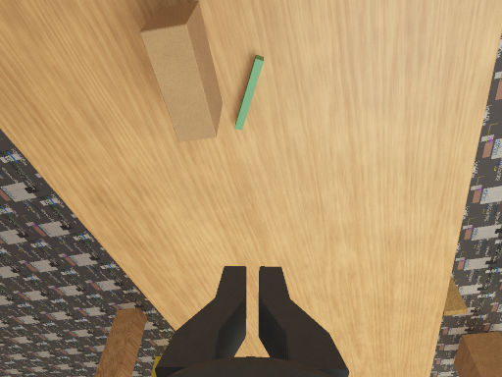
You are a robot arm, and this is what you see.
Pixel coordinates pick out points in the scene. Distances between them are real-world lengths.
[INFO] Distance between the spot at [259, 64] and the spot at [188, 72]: 86 mm
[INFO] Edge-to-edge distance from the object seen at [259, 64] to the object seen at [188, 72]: 20 mm
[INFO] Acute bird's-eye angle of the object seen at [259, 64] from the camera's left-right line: 74 deg
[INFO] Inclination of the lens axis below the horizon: 48 deg
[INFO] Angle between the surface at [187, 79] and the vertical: 90 deg
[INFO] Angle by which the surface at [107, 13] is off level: 0 deg
